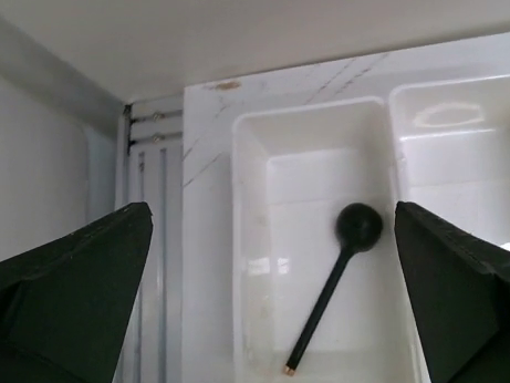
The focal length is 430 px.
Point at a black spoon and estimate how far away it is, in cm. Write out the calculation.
Pixel: (357, 227)
Edge pixels: (285, 373), (369, 206)
Size in the image = √((369 − 285)² + (373 − 206)²) = 187 px
True size ≈ 17.8 cm
Distance = focal length × true size ÷ size in the image = 430 × 17.8 ÷ 187 = 40.9 cm
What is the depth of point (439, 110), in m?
0.403
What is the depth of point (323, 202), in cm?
45.0
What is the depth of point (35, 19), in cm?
38.4
